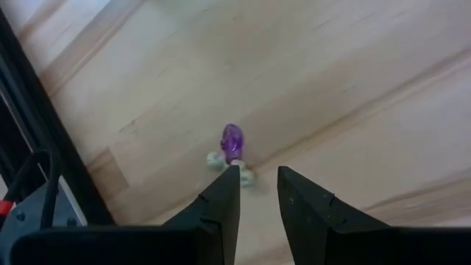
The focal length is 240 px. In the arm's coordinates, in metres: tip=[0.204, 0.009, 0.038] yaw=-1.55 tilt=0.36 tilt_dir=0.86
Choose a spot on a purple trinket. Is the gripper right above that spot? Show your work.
Purple trinket: at (233, 142)
Spot straight below the gripper: (274, 154)
Error right in the picture ≈ -0.029 m
Error up in the picture ≈ 0.008 m
Picture right, in the arm's axes = (cos(yaw), sin(yaw)) = (cos(-1.55), sin(-1.55)) = (0.021, -1.000)
Picture up, in the arm's axes = (-sin(yaw), cos(yaw)) = (1.000, 0.021)
Move = error right × picture right + error up × picture up = -0.029 × (0.021, -1.000) + 0.008 × (1.000, 0.021) = (0.007, 0.029) m
Target = tip + move = (0.204, 0.009) + (0.007, 0.029) = (0.211, 0.038) m
Distance to move = √(0.007² + 0.029²) = 0.030 m
Lined up (within 0.02 m)? 0.030 ≥ 0.02, so no
